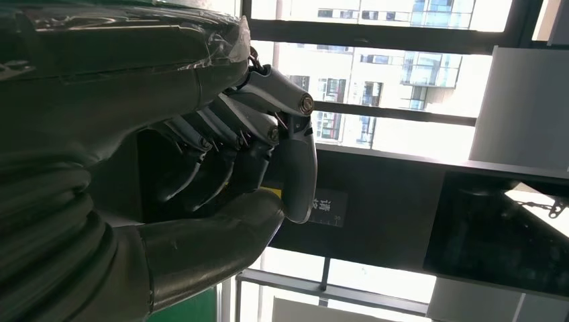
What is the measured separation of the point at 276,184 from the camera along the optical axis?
368 mm
